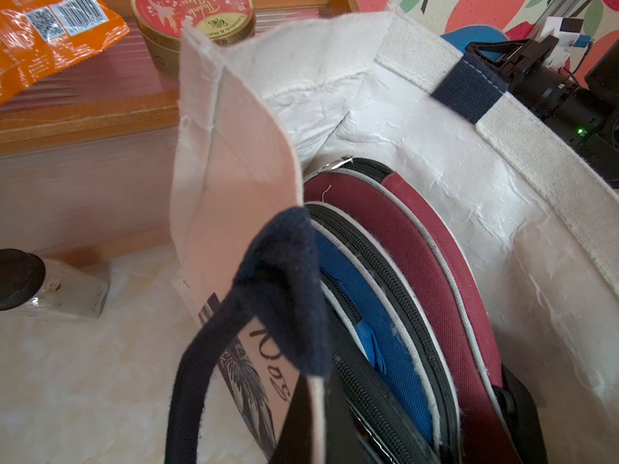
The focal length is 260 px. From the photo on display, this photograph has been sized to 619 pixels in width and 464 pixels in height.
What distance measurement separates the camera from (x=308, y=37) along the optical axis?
10.6cm

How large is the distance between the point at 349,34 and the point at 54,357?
378mm

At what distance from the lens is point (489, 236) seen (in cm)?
18.3

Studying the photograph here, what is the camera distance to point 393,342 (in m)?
0.120

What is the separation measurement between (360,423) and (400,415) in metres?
0.018

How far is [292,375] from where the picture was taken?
92mm

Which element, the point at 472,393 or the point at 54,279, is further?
the point at 54,279

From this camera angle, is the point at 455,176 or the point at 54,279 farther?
the point at 54,279

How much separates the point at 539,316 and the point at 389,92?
16.4 cm

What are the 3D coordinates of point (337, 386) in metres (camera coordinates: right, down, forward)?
(0.009, 0.044, 0.080)

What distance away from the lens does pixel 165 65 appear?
21.5cm

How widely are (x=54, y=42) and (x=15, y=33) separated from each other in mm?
20

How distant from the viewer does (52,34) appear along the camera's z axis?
0.624ft

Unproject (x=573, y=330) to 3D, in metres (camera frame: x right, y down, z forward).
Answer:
(0.149, 0.052, 0.146)

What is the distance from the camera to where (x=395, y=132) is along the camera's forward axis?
7.22 inches

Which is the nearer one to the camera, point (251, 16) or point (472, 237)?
point (472, 237)

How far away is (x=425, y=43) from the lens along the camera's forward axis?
0.149 meters

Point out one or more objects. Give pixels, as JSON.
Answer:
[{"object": "navy handle", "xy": [279, 289]}]
